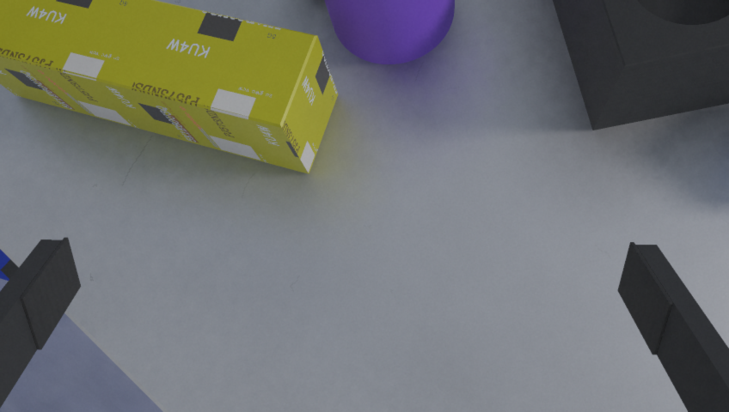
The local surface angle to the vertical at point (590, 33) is 0 degrees.
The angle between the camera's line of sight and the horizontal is 71 degrees.
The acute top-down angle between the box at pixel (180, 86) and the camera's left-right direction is 18 degrees.
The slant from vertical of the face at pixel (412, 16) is 1 degree.
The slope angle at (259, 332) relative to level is 0 degrees.
